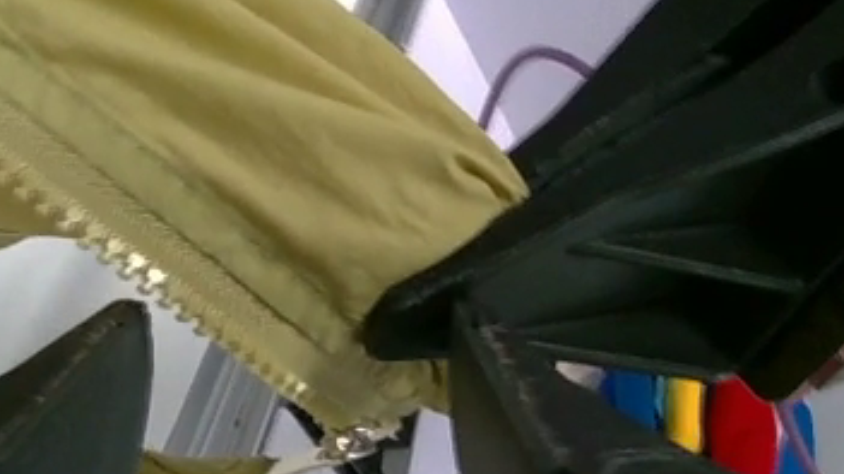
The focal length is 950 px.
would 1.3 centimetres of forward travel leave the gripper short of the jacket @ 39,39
Yes

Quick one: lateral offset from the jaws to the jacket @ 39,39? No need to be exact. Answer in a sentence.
Seen from the wrist camera, the jacket @ 39,39 is offset from the fingertips by 4 centimetres to the left.

